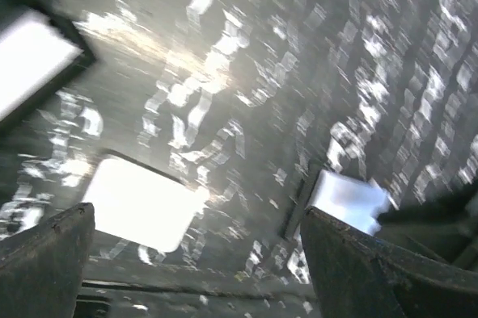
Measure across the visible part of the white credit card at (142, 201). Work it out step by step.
Actual size ≈ 7.2 cm
Edge pixels: (126, 239), (155, 172)
Size in pixels = √((155 - 126)² + (239 - 172)²) = 73 px
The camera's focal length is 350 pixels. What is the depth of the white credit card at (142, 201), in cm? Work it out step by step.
Depth = focal length · actual size / size in pixels = 350 · 7.2 / 73 = 34.5 cm
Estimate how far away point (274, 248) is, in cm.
45.0
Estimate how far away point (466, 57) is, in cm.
49.0
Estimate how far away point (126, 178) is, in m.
0.332
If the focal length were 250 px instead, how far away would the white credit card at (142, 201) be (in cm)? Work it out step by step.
Depth = focal length · actual size / size in pixels = 250 · 7.2 / 73 = 24.7 cm
